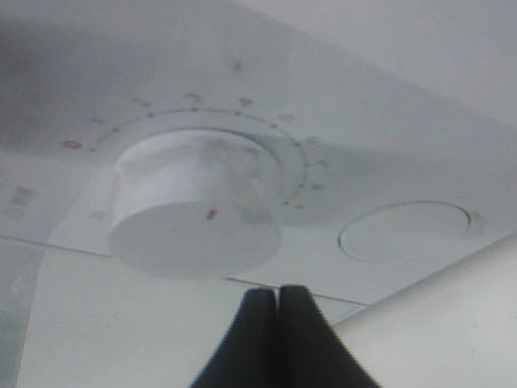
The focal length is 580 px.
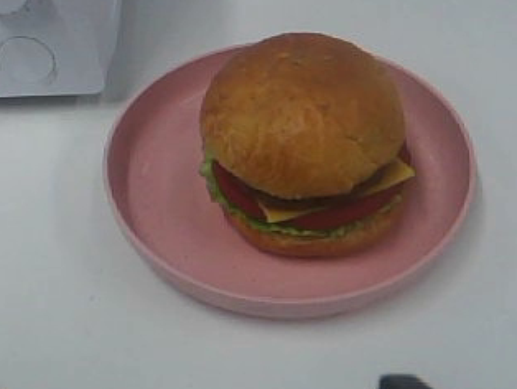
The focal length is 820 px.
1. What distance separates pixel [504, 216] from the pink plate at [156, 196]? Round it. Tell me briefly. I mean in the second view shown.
~20 cm
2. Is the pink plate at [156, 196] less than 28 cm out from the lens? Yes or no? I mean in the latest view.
No.
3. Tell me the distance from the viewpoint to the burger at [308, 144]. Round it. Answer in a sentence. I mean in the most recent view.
It's 39 cm away.
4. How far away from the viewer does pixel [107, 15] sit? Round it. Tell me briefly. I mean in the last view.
53 cm.
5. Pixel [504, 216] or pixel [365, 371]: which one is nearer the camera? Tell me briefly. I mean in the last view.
Closer: pixel [365, 371]
